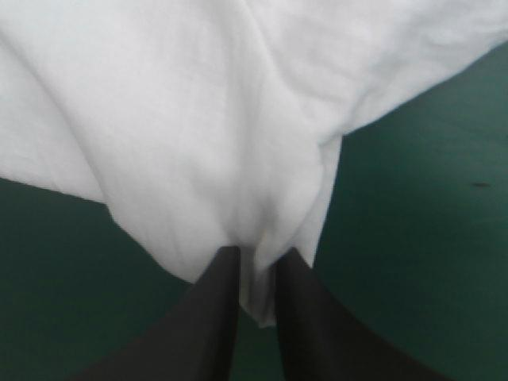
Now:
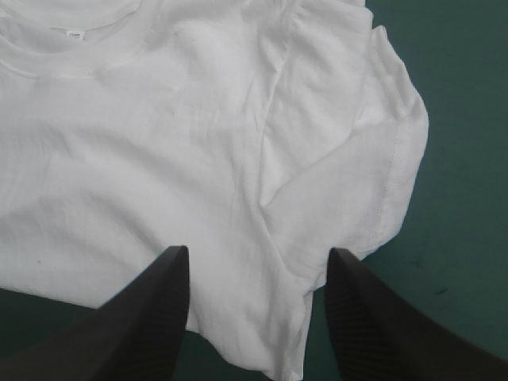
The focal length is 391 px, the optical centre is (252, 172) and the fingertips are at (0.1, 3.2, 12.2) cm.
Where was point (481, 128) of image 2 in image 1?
out of view
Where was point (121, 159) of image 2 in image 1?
out of view
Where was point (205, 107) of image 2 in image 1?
out of view
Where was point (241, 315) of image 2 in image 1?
[180, 184]
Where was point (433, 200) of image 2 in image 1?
out of view
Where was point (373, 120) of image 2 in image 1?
out of view
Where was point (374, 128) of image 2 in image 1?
out of view
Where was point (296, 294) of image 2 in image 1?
[303, 141]
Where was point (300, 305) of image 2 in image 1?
[311, 165]
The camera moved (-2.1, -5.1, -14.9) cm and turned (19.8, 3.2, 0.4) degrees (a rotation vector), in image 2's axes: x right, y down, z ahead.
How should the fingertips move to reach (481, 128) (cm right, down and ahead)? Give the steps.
Match in image 1: out of view, so can't triangulate
Depth ~ 25.3 cm
Right of the camera ~ 14.6 cm
Down from the camera ~ -2.8 cm
From the fingertips = (right, down, depth) - fingertips = (14.6, -2.8, 25.3) - (0.1, 3.2, 12.2) = (14.5, -6.0, 13.1) cm
Is that point where the fingertips would close? no
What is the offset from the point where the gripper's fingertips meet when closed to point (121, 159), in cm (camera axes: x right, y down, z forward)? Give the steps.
Match in image 1: out of view, so can't triangulate
Depth ~ 29.5 cm
Right of the camera = (x - centre x) * depth / focal length = (121 - 252) * 29.5 / 391 = -9.9 cm
Down from the camera = (y - centre y) * depth / focal length = (159 - 172) * 29.5 / 391 = -1.0 cm
From the fingertips = (right, down, depth) - fingertips = (-9.9, -1.0, 29.5) - (0.1, 3.2, 12.2) = (-10.0, -4.2, 17.3) cm
Is that point where the fingertips would close? no
